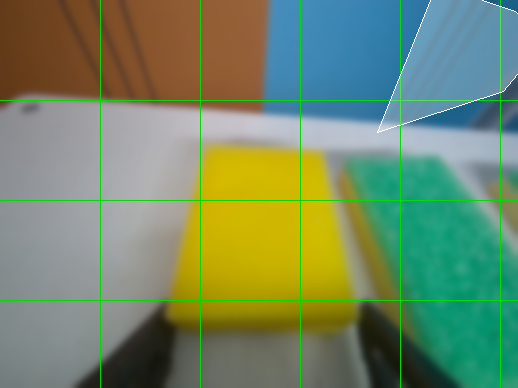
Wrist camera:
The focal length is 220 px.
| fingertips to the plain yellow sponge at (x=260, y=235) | Left by 0.2 centimetres / up by 2.9 centimetres / forward by 1.5 centimetres |
